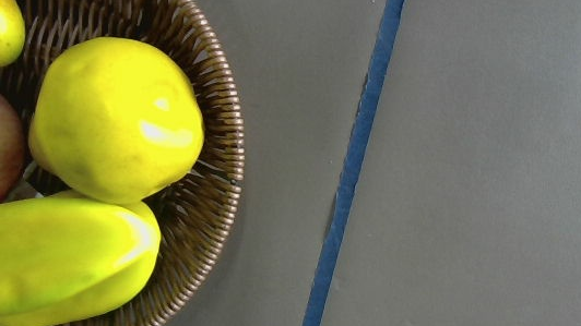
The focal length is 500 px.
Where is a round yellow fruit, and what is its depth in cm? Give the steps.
Pixel: (117, 128)
Endpoints: (99, 200), (141, 43)
Apparent size = sqrt((141 - 99)^2 + (200 - 43)^2) = 163 px
Real size ≈ 7.4 cm
Distance from the camera = focal length * real size / apparent size = 500 * 7.4 / 163 = 22.7 cm
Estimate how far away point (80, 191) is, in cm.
22.7
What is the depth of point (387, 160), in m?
0.293
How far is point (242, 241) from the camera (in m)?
0.297
